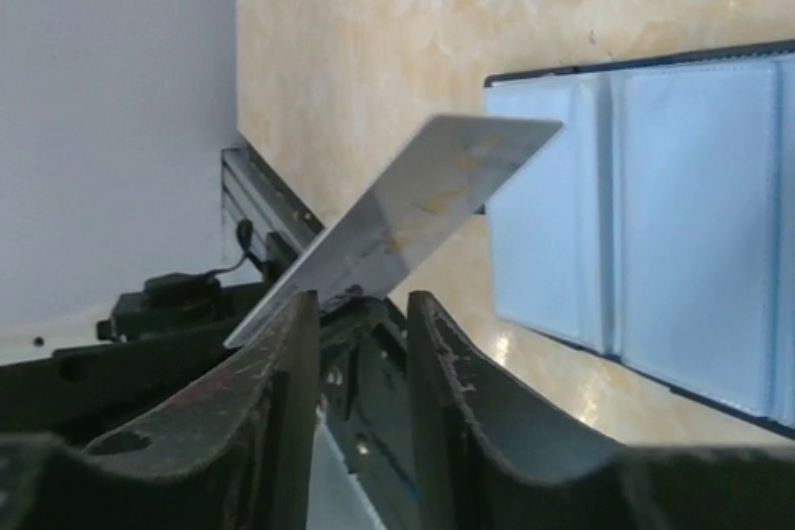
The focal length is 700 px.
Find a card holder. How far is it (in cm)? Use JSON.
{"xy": [597, 270], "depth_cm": 24.0}
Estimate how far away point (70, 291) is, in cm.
77.9
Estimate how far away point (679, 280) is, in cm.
20.7
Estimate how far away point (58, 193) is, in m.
0.74
